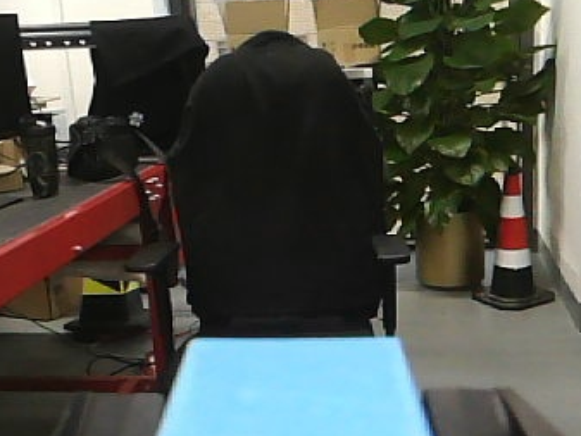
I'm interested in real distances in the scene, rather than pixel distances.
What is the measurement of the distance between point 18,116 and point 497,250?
179.7 centimetres

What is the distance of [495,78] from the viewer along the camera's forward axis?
121.70 inches

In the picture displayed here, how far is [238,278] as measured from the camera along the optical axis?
2.11 meters

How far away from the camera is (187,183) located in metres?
2.12

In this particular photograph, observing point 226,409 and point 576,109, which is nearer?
point 226,409

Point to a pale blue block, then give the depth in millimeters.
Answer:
(293, 435), 88 millimeters

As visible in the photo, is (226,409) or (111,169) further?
(111,169)

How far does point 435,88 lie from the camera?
3098 mm

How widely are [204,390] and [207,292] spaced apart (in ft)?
6.73

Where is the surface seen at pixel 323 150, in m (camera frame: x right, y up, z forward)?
(0.079, 0.163, 2.065)

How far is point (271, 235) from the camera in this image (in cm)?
209.3

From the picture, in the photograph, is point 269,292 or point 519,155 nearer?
point 269,292

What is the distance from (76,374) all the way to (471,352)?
4.204 feet

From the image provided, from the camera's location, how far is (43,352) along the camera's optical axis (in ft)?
9.77

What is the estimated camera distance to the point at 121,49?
99.42 inches

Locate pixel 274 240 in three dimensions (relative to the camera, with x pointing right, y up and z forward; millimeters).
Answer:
(-39, -55, 2093)

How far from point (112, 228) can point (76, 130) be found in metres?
0.33

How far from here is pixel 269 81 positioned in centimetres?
209.3
